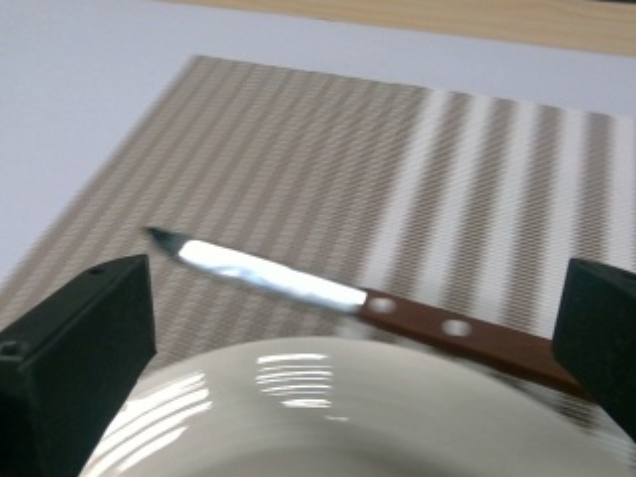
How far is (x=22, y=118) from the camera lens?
0.840 ft

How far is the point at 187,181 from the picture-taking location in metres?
0.22

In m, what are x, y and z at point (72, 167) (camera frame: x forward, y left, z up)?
(0.229, 0.132, 0.038)

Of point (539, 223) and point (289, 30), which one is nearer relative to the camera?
point (539, 223)

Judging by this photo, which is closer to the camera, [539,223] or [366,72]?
[539,223]

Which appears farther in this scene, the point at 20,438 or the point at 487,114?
the point at 487,114

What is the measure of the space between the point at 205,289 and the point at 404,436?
9.8 centimetres

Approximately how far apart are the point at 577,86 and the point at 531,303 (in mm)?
135

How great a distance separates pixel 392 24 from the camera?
1.012 feet

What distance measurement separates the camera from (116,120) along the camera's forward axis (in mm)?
247

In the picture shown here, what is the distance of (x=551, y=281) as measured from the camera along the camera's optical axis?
17.1 cm

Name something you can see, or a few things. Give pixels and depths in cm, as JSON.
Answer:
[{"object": "knife", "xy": [287, 277], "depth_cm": 18.0}, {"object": "striped placemat", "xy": [287, 150], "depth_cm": 22.2}, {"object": "white plate", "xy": [366, 418], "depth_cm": 13.2}]

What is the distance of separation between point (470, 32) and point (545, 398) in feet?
0.81

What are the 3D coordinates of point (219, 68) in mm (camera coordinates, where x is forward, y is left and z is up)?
(265, 61, 105)

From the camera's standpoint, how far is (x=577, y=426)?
0.14m

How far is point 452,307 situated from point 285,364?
0.07m

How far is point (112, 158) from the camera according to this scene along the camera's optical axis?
23.1 cm

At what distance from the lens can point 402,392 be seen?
13.1 centimetres
